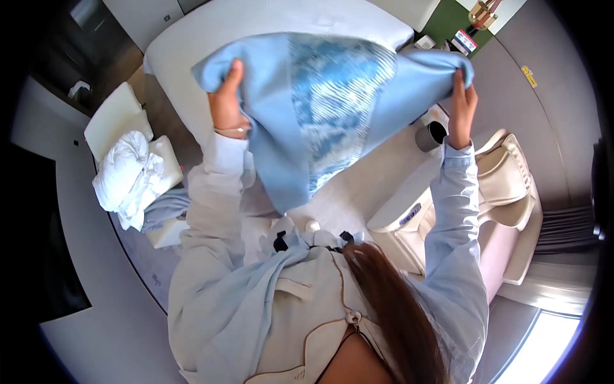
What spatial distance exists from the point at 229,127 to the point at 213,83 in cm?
6.6

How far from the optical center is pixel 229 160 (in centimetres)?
27.0

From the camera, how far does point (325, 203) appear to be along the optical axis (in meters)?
1.443

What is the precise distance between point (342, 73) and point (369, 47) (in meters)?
0.057

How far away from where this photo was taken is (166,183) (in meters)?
0.977

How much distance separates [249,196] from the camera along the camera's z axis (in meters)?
0.981

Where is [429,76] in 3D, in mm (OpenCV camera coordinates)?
(191, -176, 228)

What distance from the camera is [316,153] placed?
1.268 feet

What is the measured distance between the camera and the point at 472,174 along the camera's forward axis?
25.5 centimetres

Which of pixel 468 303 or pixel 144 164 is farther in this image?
pixel 144 164

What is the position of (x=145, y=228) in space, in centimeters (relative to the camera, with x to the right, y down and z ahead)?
(-111.7, 27.6, 98.0)

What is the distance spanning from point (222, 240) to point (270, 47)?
30.1 centimetres

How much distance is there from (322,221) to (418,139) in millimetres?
1059

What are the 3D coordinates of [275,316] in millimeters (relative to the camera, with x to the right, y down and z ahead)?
(-37, 148, 189)

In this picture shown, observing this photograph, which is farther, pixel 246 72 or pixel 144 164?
pixel 144 164

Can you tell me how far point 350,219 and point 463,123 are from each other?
121.9 centimetres

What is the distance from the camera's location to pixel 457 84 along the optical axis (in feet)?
0.742

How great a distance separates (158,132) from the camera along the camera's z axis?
1510 mm

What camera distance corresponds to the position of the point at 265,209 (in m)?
1.006

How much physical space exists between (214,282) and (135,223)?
1237 mm
